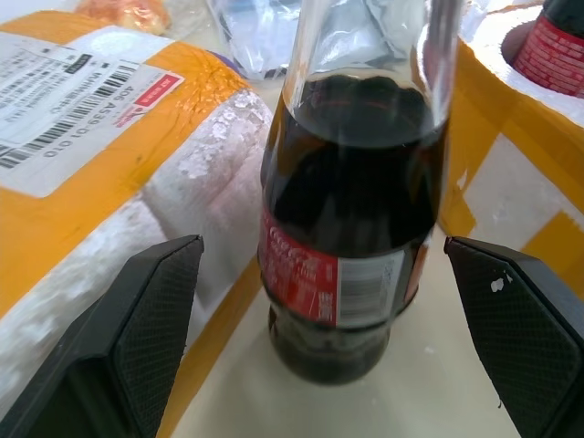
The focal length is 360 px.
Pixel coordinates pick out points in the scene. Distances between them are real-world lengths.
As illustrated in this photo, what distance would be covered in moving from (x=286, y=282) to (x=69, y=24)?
0.562 feet

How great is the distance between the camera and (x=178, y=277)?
8.5cm

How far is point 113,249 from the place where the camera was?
9.7cm

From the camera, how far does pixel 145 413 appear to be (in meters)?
0.066

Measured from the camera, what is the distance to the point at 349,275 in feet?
0.294

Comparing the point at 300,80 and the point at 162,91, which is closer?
the point at 300,80

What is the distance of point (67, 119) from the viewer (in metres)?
0.127

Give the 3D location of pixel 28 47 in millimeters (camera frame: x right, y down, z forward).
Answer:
(-118, -77, 159)

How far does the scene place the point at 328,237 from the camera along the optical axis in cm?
8.4

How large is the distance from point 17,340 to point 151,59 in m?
0.117

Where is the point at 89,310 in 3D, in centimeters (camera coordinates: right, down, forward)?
(-3.6, 1.6, 6.4)

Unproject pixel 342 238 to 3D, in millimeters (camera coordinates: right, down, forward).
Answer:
(12, 4, 84)

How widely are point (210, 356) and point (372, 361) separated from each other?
0.227 ft

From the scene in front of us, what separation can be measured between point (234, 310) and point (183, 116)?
85 millimetres

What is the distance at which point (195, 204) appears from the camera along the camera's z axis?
0.118 m

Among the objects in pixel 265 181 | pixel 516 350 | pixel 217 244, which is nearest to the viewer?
pixel 516 350

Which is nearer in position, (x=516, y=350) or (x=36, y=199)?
(x=516, y=350)

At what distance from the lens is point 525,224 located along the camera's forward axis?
14.2 cm

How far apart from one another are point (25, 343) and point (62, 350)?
0.113 feet

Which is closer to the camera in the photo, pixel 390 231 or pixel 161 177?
pixel 390 231

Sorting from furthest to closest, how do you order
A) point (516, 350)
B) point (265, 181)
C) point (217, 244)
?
point (217, 244)
point (265, 181)
point (516, 350)

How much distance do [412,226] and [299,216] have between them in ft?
0.089

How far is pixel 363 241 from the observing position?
84 millimetres
